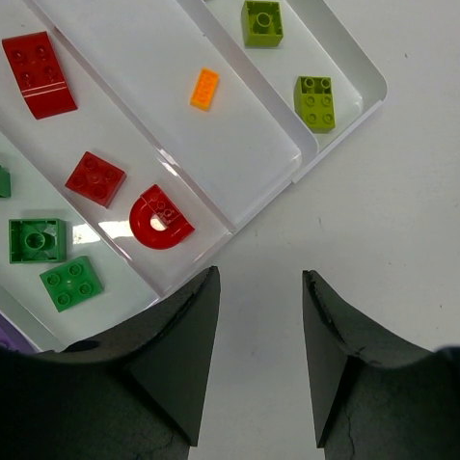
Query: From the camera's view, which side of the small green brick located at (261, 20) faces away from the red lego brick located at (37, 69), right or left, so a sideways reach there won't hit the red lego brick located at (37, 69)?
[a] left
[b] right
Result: b
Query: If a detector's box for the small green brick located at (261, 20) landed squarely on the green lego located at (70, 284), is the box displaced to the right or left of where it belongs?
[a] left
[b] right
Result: a
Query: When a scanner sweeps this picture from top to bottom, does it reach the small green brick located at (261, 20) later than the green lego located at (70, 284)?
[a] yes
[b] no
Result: b
